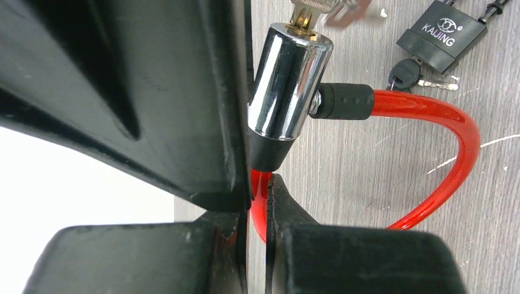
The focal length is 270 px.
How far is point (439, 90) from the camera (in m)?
0.264
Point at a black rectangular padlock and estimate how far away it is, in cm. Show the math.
Location: (446, 32)
Edges: (422, 15), (463, 55)
Span in pixels = √((463 - 422)² + (55 - 15)²) = 57 px
True span ≈ 5.3 cm
Distance from the camera = focal length · true span / span in pixels = 270 · 5.3 / 57 = 25.1 cm
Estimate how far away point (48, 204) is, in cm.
53.7
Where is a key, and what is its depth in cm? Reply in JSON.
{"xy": [311, 12], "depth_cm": 9.3}
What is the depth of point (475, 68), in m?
0.243
